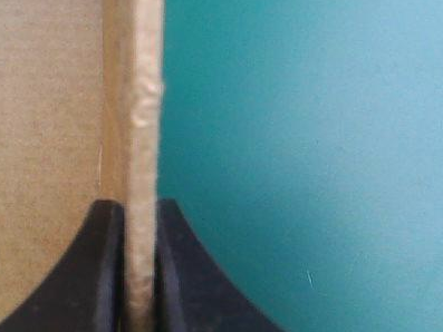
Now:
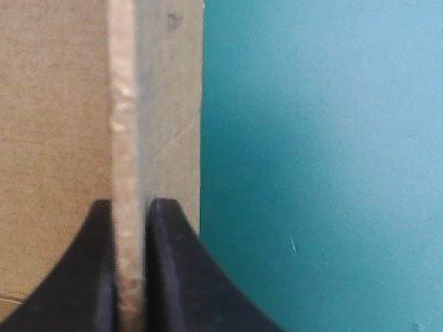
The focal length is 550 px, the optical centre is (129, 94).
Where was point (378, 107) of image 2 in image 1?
[390, 158]
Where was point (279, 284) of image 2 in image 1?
[295, 316]
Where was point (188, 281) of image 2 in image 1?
on the gripper
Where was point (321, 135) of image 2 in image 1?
[338, 181]
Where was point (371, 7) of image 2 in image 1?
[385, 70]
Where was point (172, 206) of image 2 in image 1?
on the gripper
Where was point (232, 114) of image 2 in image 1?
[257, 158]
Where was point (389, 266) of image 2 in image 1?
[397, 304]
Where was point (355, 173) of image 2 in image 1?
[368, 216]
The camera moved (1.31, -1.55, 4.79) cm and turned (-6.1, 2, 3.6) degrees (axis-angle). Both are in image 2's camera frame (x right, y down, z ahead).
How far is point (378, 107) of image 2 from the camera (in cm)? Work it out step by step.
In image 1: (390, 158)
Lens distortion: small
Without the rotation = (390, 158) rotated by (6.1, -2, -3.6) degrees = (367, 83)
Shift in y = 83 − 107 = -24 px
Pixels from centre = 83 − 94 = -11 px
Depth = (focal length × move down − pixels from centre × move ahead) / shift = (550 × (-1.55) − (-11) × 4.79) / (-24) = (-852.5 − (-52.69)) / (-24) = -799.81 / (-24) = 33.3 cm
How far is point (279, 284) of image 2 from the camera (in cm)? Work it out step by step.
In image 1: (295, 316)
Lens distortion: small
Without the rotation = (295, 316) rotated by (6.1, -2, -3.6) degrees = (280, 239)
Shift in y = 239 − 284 = -45 px
Pixels from centre = 239 − 94 = 145 px
Depth = (focal length × move down − pixels from centre × move ahead) / shift = (550 × (-1.55) − 145 × 4.79) / (-45) = (-852.5 − 694.55) / (-45) = -1547.05 / (-45) = 34.4 cm
